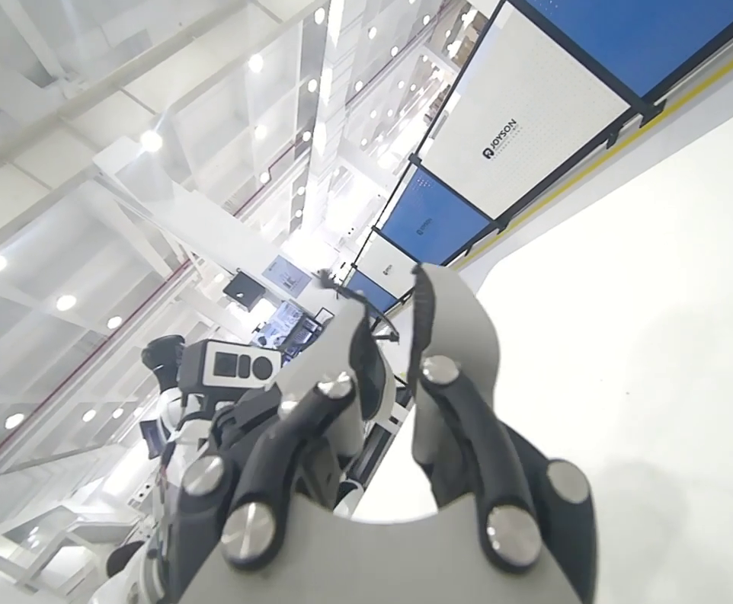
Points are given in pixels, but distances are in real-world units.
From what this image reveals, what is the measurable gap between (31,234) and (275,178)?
4.105 m

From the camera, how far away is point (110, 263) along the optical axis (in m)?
6.360

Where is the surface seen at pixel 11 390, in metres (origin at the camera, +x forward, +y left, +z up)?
(5.965, 5.669, -1.425)

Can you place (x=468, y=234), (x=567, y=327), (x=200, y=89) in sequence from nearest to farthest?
1. (x=567, y=327)
2. (x=468, y=234)
3. (x=200, y=89)

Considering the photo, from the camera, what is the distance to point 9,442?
6.170 m

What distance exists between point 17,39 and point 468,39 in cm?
745.0

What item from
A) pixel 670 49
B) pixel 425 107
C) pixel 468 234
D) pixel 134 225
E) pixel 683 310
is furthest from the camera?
pixel 425 107

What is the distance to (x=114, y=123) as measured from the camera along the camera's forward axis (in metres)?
4.978

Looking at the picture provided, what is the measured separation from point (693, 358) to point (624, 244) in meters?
0.173

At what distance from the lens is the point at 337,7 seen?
6.366m

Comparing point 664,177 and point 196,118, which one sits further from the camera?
point 196,118

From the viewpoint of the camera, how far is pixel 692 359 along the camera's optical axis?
205 mm

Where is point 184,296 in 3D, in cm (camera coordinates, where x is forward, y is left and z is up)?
(748.1, 370.5, 11.9)

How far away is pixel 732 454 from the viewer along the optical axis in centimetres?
15.8

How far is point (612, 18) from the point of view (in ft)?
5.323

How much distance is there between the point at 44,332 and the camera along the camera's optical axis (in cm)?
596.0

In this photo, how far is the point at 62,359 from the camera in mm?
6519

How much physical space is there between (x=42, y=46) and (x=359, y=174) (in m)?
4.911

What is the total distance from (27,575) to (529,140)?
28.708 ft

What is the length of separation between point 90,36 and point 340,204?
4375 millimetres

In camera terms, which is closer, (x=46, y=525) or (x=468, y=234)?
(x=468, y=234)

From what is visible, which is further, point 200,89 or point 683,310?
point 200,89

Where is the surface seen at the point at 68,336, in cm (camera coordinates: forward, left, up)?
(639.9, 513.9, -59.6)
